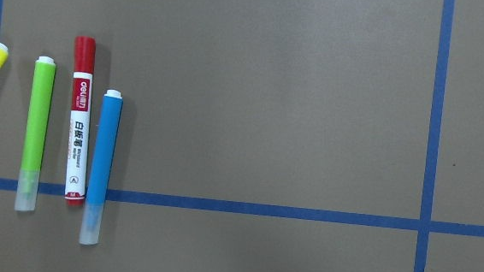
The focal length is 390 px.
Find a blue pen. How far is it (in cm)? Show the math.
Pixel: (111, 110)
Opposite edges: (87, 244), (114, 90)
Span in the image = √((114 − 87)² + (244 − 90)²) = 156 px
Actual span ≈ 13.4 cm
Depth = focal length × actual span / span in the image = 390 × 13.4 / 156 = 33.5 cm
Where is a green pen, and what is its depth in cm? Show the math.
Pixel: (44, 68)
Opposite edges: (24, 210), (46, 56)
Span in the image = √((46 − 24)² + (210 − 56)²) = 156 px
Actual span ≈ 13.5 cm
Depth = focal length × actual span / span in the image = 390 × 13.5 / 156 = 33.8 cm
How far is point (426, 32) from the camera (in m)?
0.353
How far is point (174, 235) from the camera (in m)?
0.349
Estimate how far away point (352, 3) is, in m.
0.352
